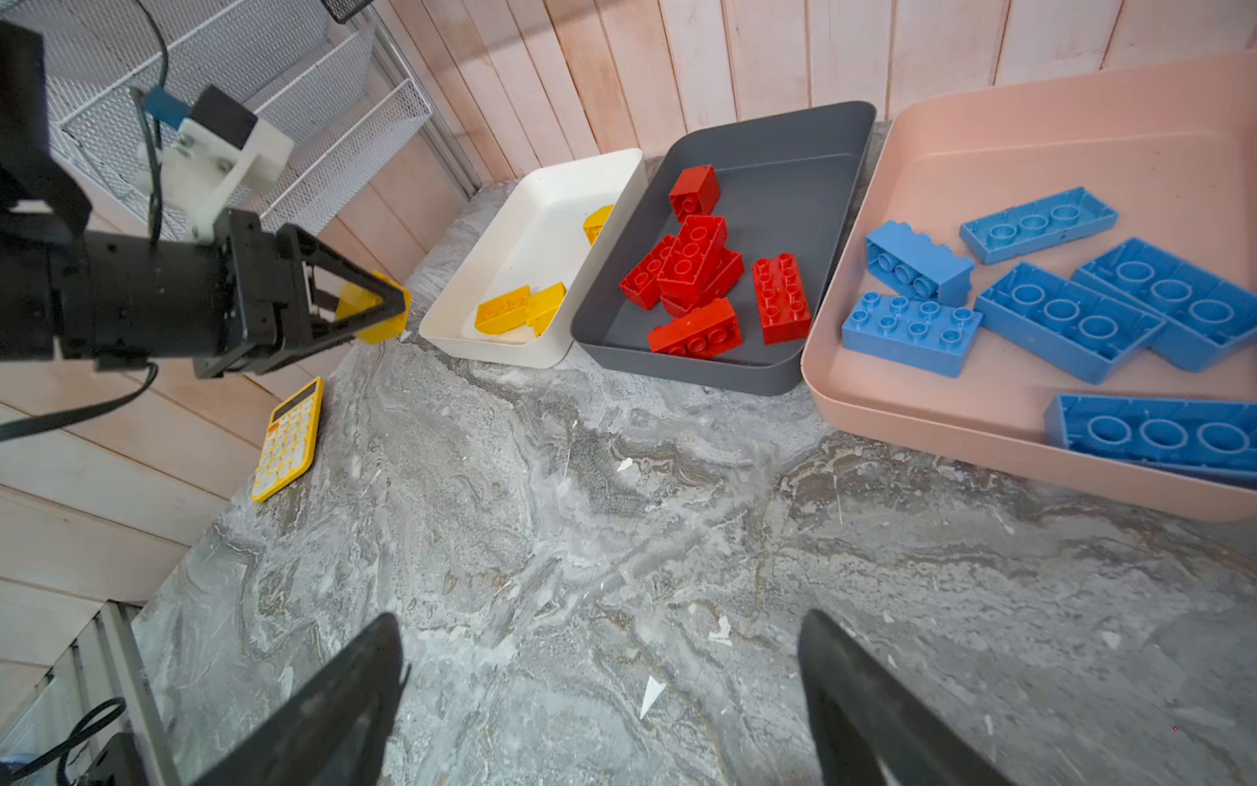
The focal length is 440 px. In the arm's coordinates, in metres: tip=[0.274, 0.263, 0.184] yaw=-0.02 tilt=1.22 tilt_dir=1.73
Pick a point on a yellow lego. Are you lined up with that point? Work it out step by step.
Yellow lego: at (543, 304)
Where the gripper would land if lowered vertically: (744, 719)
Gap right in the picture: about -0.111 m
Gap up in the picture: about 0.300 m
Picture right, in the arm's axes = (cos(yaw), sin(yaw)) = (cos(-0.02), sin(-0.02)) = (1.000, -0.020)
Picture up, in the arm's axes = (-sin(yaw), cos(yaw)) = (0.020, 1.000)
Move = gap right * picture right + gap up * picture up = -0.111 * (1.000, -0.020) + 0.300 * (0.020, 1.000) = (-0.105, 0.302) m
Goal = tip + move = (0.274, 0.263) + (-0.105, 0.302) = (0.169, 0.565) m
Length of the move = sqrt((-0.105)^2 + 0.302^2) = 0.320 m
Lined up (within 0.02 m)? 0.320 >= 0.02, so no
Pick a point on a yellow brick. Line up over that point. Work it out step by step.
Yellow brick: at (596, 222)
Where the gripper would land if lowered vertically: (744, 719)
Gap right in the picture: about -0.057 m
Gap up in the picture: about 0.396 m
Picture right, in the arm's axes = (cos(yaw), sin(yaw)) = (cos(-0.02), sin(-0.02)) = (1.000, -0.020)
Picture up, in the arm's axes = (-sin(yaw), cos(yaw)) = (0.020, 1.000)
Move = gap right * picture right + gap up * picture up = -0.057 * (1.000, -0.020) + 0.396 * (0.020, 1.000) = (-0.049, 0.397) m
Goal = tip + move = (0.274, 0.263) + (-0.049, 0.397) = (0.225, 0.660) m
Length of the move = sqrt((-0.049)^2 + 0.397^2) = 0.400 m
Lined up before the move (within 0.02 m)? 0.400 >= 0.02, so no
